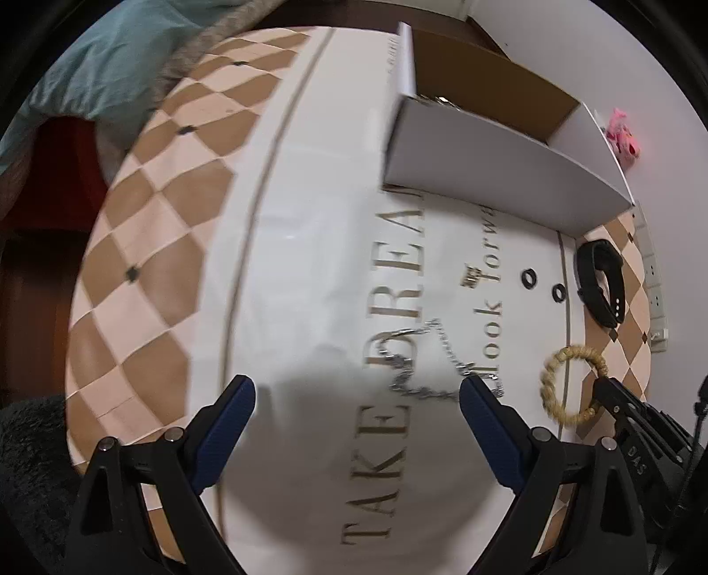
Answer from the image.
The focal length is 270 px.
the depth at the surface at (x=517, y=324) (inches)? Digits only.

6

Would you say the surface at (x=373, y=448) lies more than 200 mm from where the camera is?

no

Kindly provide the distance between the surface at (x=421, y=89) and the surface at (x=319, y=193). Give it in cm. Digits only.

15

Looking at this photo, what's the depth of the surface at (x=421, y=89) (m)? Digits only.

0.18

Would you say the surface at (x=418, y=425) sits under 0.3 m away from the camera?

yes

